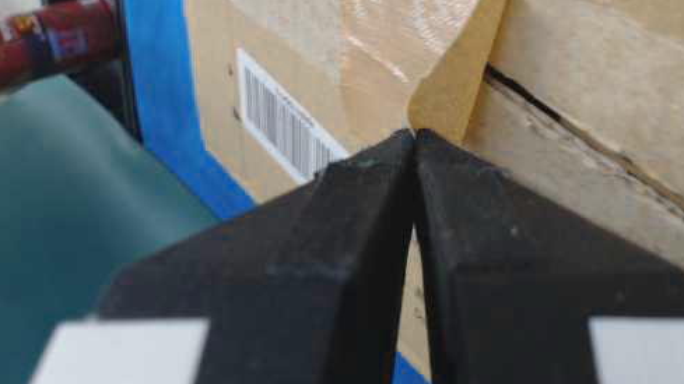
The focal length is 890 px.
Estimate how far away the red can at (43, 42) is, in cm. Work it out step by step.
Actual size ≈ 4.4 cm
Edge pixels: (36, 10), (51, 74)
Apparent size = √((51 - 36)² + (74 - 10)²) = 66 px
Distance from the camera = focal length × actual size / apparent size = 890 × 4.4 / 66 = 59.3 cm
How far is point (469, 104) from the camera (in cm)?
16.2
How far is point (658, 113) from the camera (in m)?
0.131
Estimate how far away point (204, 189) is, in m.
0.562
